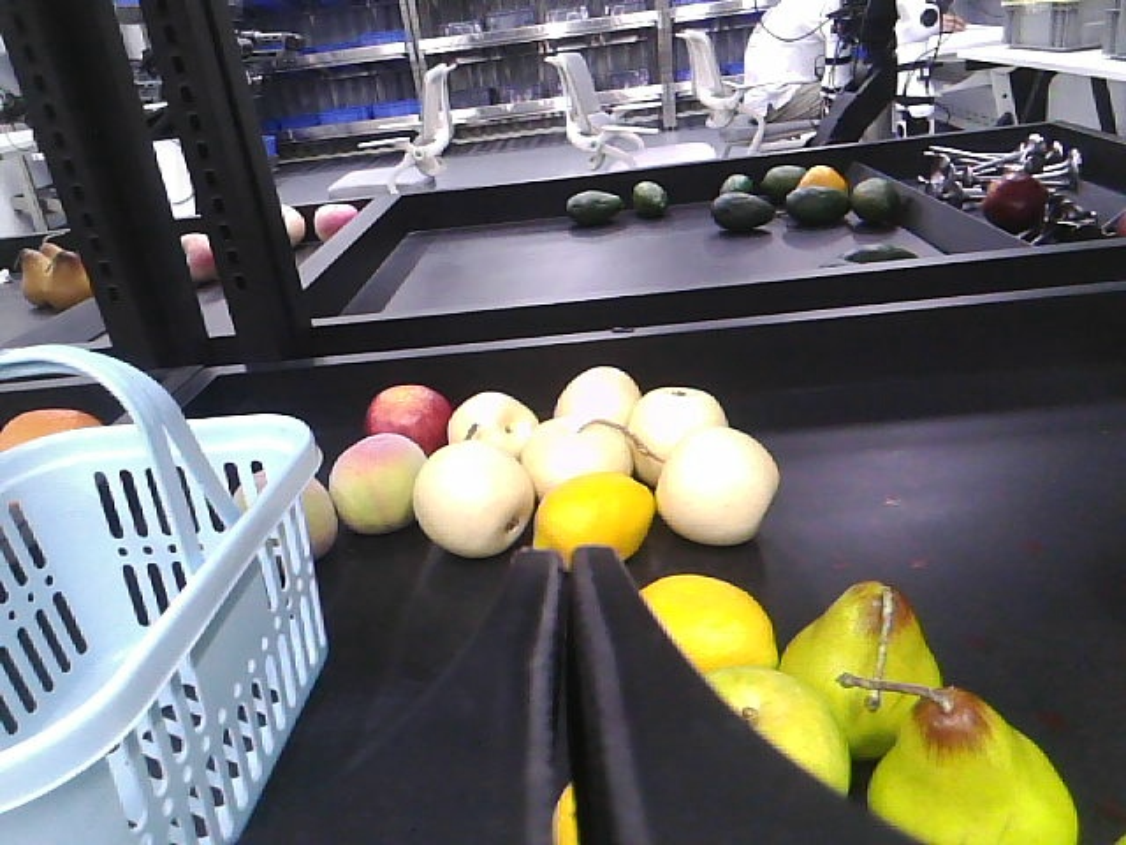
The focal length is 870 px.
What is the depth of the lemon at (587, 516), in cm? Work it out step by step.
Actual size ≈ 8.0 cm
Opposite edges: (535, 520), (653, 513)
Size in pixels = √((653 − 535)² + (520 − 513)²) = 118 px
Distance from the camera = focal length × actual size / size in pixels = 870 × 8.0 / 118 = 59.0 cm
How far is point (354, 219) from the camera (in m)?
1.416
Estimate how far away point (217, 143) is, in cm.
78.6
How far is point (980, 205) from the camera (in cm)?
124.5
